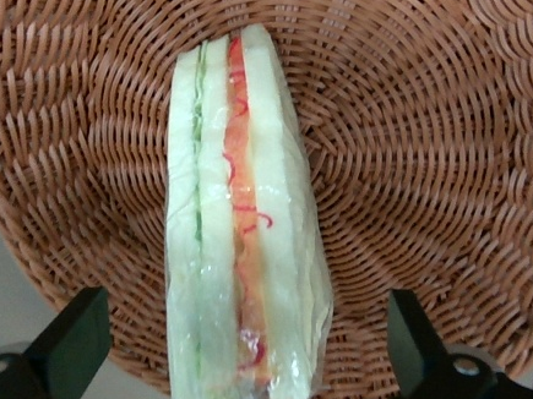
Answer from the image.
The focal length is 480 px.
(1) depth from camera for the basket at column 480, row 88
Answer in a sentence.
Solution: That's 21.9 centimeters.
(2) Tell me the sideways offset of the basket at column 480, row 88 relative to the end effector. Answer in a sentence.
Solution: My estimate is 10.2 centimeters right.
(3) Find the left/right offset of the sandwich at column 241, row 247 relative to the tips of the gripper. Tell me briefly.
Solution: From here, 0.4 centimeters left.
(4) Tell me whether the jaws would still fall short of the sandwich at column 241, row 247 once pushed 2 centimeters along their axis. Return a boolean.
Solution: False
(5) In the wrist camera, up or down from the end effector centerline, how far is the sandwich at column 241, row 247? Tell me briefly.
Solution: A correction of 1.4 centimeters up.
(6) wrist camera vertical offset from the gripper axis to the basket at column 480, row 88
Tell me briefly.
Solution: Approximately 6.7 centimeters up.
